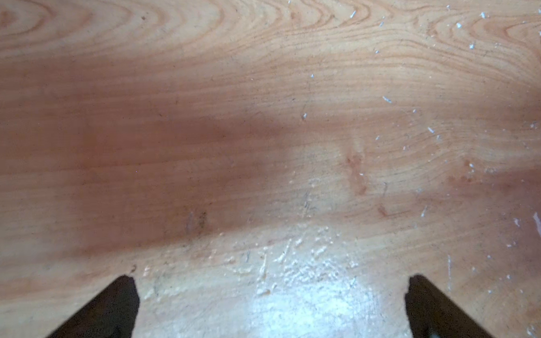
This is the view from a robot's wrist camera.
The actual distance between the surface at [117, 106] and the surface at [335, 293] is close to 156 millimetres.
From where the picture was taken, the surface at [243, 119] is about 153 millimetres away.
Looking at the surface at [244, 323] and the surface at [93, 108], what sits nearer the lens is the surface at [93, 108].
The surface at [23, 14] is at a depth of 124 millimetres.
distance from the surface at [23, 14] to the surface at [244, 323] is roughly 184 millimetres
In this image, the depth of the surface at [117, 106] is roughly 136 millimetres.
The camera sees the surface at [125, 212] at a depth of 139 millimetres.
